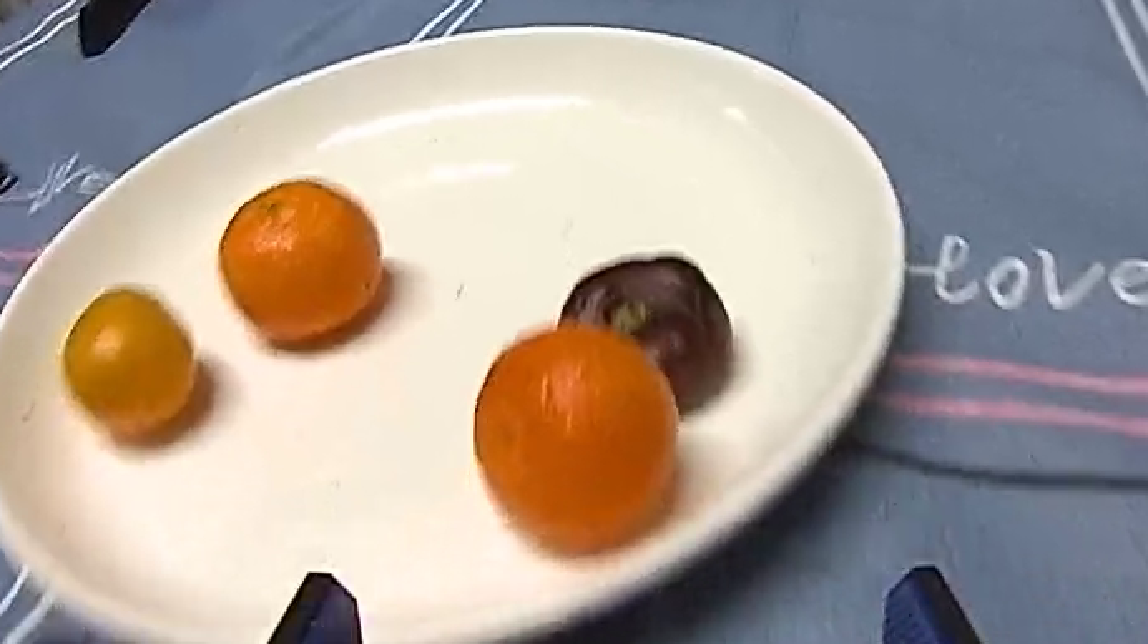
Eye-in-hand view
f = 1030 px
Question: The white plate seen at (509, 163) is the target. Which way does the smaller orange seen at (296, 254) have to move in the image to reach it, right or left? Format: JSON
Answer: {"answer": "right"}

Question: How does the white plate seen at (509, 163) compare with the large orange seen at (574, 404) in distance from the camera? Answer farther or closer. Format: JSON
Answer: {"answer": "farther"}

Question: Which way, left or right, should the smaller orange seen at (296, 254) be dragged across the image to reach the large orange seen at (574, 404)? Format: JSON
Answer: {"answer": "right"}

Question: In the displayed image, does the large orange seen at (574, 404) lie down or up relative to the smaller orange seen at (296, 254)? Format: JSON
Answer: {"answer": "down"}

Question: Is the dark purple fruit seen at (665, 306) to the left or right of the smaller orange seen at (296, 254) in the image? Format: JSON
Answer: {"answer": "right"}

Question: Is the large orange seen at (574, 404) too wide for the fingers, given they open to 5.3 cm? Format: JSON
Answer: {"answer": false}

